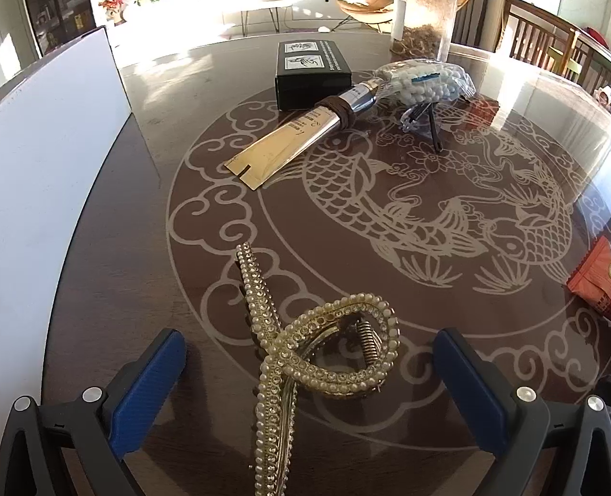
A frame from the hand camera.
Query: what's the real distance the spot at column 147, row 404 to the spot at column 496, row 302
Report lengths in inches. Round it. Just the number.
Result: 6
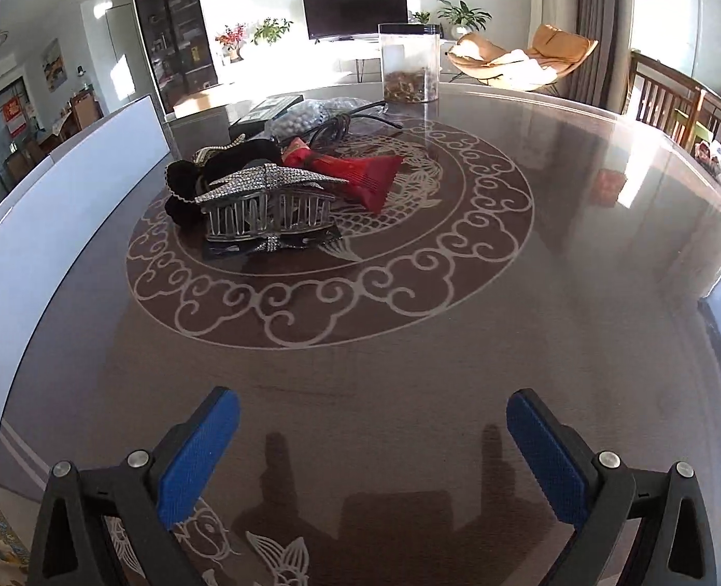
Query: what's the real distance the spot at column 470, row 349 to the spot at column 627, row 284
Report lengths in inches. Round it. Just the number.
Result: 5
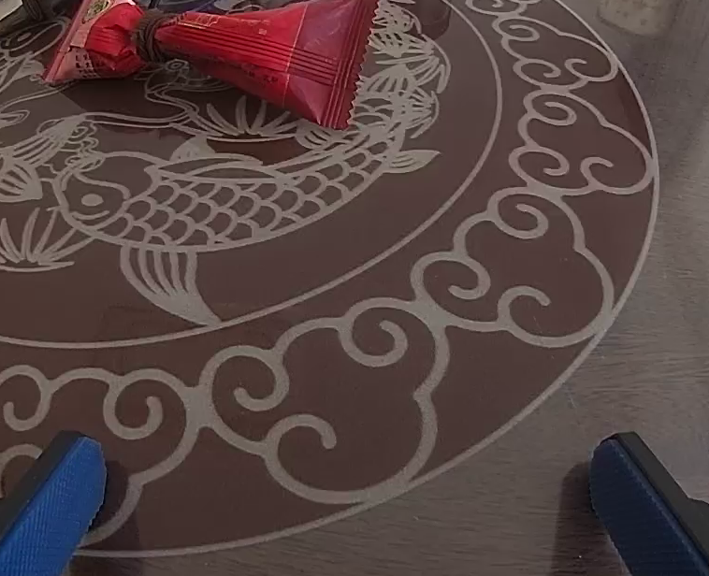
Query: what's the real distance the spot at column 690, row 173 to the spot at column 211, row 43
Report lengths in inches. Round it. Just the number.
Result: 6
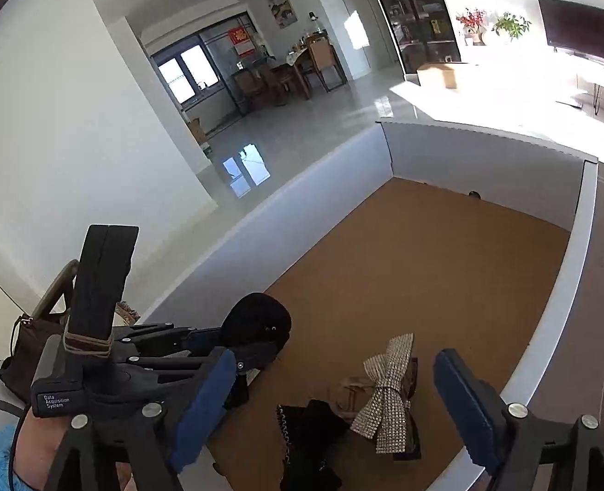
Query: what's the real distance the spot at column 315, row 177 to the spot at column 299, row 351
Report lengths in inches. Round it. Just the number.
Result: 8
